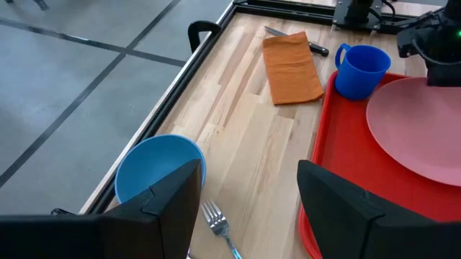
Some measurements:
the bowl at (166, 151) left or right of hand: left
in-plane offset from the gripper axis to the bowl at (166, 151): left: 5.3 in, down: 5.1 in
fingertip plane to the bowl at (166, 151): 11.9 in
